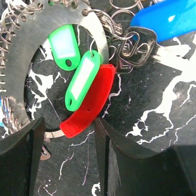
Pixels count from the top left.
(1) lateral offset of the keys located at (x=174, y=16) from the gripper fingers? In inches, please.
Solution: Laterally, the keys located at (x=174, y=16) lies away from the gripper tips by 2.4 in right.
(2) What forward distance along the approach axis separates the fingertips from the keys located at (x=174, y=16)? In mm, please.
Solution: The along-axis distance from the fingertips to the keys located at (x=174, y=16) works out to 14 mm.
